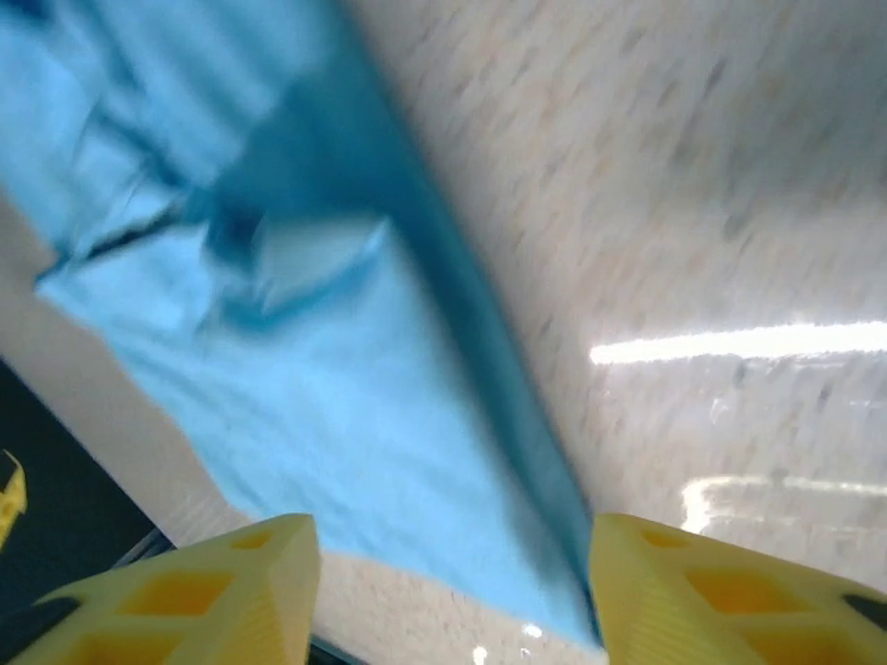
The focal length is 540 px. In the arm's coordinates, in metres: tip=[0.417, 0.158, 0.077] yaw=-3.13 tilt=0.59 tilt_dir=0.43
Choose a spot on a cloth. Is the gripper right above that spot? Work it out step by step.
Cloth: pixel (216, 169)
Spot straight below the gripper: (591, 329)
Offset right in the picture ≈ -0.121 m
Offset up in the picture ≈ 0.020 m
Picture right, in the arm's axes = (cos(yaw), sin(yaw)) = (cos(-3.13), sin(-3.13)) = (-1.000, -0.012)
Picture up, in the arm's axes = (-sin(yaw), cos(yaw)) = (0.012, -1.000)
Move = offset right * picture right + offset up * picture up = -0.121 * (-1.000, -0.012) + 0.020 * (0.012, -1.000) = (0.121, -0.019) m
Target = tip + move = (0.417, 0.158) + (0.121, -0.019) = (0.538, 0.139) m
Distance to move = sqrt(0.121^2 + (-0.019)^2) = 0.122 m
Lined up (within 0.02 m)? 0.122 >= 0.02, so no
